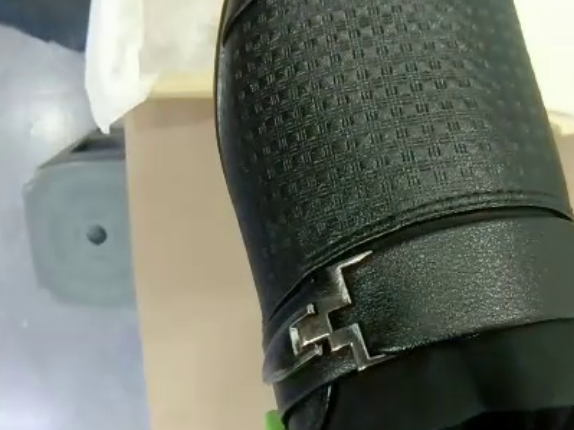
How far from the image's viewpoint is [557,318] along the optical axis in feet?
0.295

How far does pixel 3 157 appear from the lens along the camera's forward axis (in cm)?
119.7

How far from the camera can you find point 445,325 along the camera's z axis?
0.088 metres

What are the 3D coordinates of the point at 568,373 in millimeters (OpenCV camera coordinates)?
(56, 29, 89)

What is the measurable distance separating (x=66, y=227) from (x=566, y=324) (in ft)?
2.853

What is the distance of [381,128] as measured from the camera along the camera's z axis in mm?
103

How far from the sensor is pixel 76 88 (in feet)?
3.862

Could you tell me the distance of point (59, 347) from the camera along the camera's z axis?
50.90 inches

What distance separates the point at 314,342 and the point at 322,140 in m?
0.042

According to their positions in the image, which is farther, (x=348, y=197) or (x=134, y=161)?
(x=134, y=161)

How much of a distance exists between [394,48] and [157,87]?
0.561ft

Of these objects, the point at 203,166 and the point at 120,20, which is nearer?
the point at 120,20

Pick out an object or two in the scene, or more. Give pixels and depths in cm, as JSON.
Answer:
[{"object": "held shoe", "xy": [392, 135], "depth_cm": 10.3}]

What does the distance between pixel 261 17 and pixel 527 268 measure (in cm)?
8.1

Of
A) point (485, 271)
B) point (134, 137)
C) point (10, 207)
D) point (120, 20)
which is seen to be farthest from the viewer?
point (10, 207)

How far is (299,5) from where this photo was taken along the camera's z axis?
113 millimetres

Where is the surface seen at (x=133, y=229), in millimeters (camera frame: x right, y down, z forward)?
(-115, 9, 379)

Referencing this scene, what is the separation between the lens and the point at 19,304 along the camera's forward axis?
4.162ft
